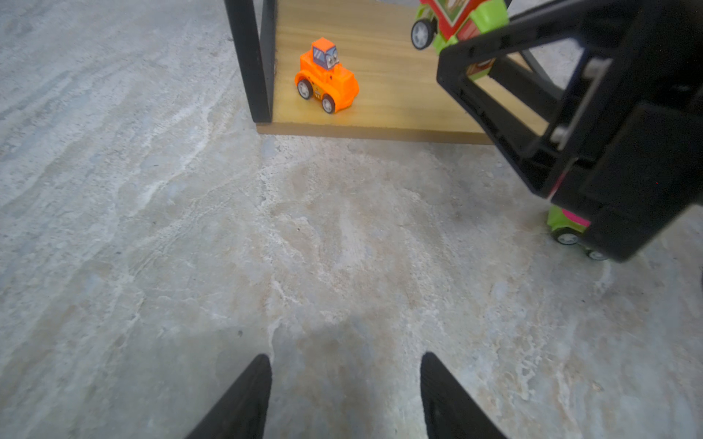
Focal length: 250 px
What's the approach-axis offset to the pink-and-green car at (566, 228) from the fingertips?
The fingertips would draw even with the pink-and-green car at (566, 228) after a forward move of 0.085 m.

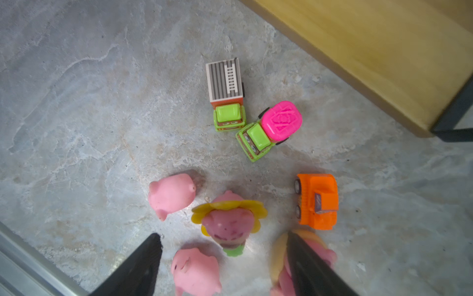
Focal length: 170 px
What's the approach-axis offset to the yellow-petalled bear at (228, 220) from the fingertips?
The fingertips would draw even with the yellow-petalled bear at (228, 220) after a forward move of 0.016 m.

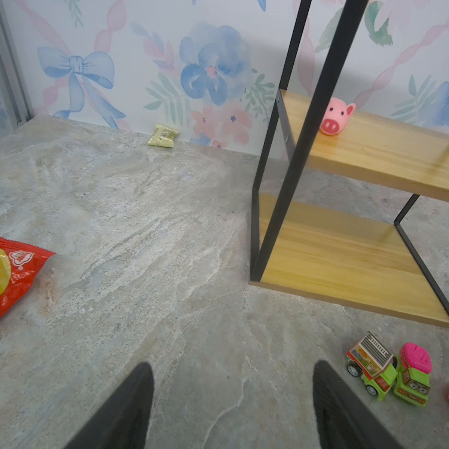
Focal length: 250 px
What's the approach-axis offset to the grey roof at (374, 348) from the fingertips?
The fingertips would draw even with the grey roof at (374, 348) after a forward move of 0.116 m.

